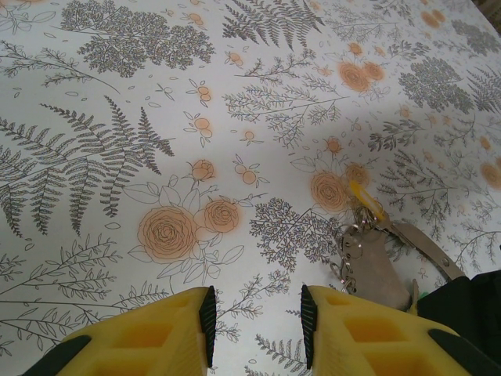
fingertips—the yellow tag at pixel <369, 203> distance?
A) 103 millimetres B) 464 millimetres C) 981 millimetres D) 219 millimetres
D) 219 millimetres
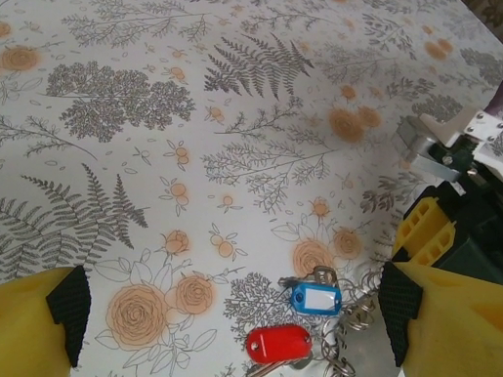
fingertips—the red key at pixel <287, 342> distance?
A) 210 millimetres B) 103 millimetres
A) 210 millimetres
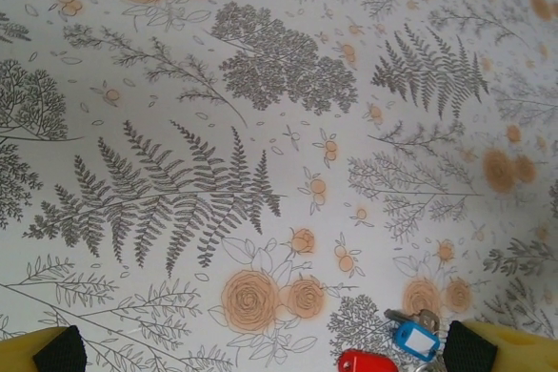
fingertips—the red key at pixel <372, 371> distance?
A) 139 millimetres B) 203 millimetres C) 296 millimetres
B) 203 millimetres
